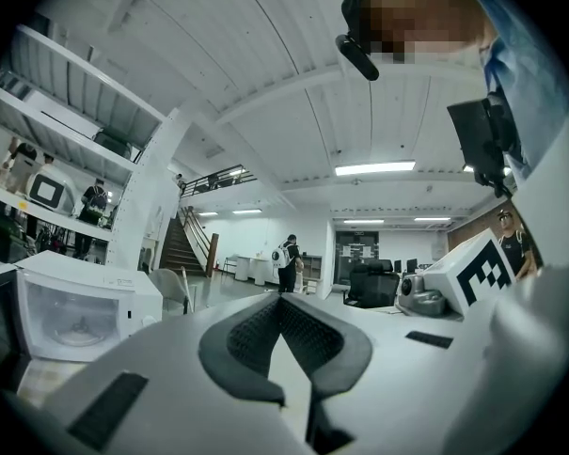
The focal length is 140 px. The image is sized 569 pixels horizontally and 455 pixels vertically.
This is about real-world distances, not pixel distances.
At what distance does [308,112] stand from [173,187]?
319.8 centimetres

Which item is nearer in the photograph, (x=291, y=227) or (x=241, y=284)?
(x=241, y=284)

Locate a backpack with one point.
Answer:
(281, 258)

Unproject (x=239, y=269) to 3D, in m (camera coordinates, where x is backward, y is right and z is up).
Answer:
(-3.998, -1.329, -1.246)

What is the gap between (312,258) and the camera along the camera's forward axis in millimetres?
3646

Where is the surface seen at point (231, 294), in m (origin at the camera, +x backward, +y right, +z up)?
(-2.602, -1.050, -1.361)

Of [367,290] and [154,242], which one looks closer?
[367,290]

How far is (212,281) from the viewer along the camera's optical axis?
3.144m

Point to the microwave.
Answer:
(72, 315)

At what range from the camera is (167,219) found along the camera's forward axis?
254.2 centimetres

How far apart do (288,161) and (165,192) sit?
2872mm

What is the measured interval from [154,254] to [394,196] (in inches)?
220.73

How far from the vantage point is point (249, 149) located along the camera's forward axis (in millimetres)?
2191

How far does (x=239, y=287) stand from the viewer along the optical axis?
3.163 metres

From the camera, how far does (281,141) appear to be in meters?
2.040

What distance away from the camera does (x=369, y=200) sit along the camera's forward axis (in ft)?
11.430

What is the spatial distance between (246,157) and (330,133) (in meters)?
1.349

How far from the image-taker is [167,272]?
1.065 m

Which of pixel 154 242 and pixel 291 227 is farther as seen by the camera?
pixel 291 227
